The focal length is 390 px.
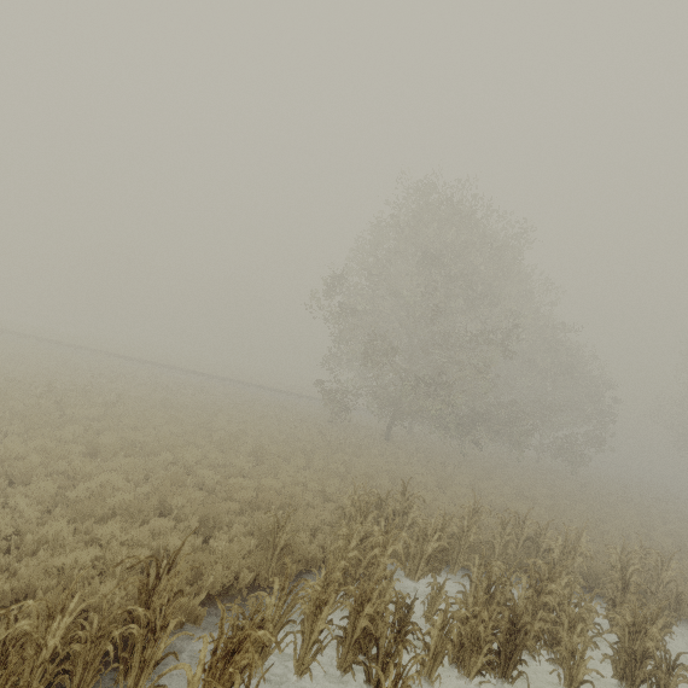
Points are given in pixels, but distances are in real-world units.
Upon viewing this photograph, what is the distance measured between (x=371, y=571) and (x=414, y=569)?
1992mm

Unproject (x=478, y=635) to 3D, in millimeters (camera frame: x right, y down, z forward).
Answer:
(2432, 5242, 6960)

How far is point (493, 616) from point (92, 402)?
17372 mm

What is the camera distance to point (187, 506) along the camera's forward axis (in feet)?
31.4

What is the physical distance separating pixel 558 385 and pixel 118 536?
106 ft

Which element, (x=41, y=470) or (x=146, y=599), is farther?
(x=41, y=470)

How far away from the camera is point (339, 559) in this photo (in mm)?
7791

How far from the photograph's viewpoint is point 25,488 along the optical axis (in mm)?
8572

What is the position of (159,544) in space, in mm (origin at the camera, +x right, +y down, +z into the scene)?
(-3653, 3999, 7794)

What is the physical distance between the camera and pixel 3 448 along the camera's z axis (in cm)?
978

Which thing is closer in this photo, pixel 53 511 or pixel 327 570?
pixel 327 570

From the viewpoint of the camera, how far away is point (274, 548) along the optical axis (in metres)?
7.92

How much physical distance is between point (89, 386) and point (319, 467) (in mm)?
12249

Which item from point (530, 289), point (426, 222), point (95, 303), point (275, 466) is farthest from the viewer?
point (95, 303)

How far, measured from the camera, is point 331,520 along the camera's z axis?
11065 mm

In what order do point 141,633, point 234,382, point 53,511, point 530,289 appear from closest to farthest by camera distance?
1. point 141,633
2. point 53,511
3. point 530,289
4. point 234,382

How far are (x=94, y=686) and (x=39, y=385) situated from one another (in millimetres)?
14925

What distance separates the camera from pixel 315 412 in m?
32.6

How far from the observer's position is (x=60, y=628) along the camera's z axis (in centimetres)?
438

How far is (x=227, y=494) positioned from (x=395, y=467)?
1056cm
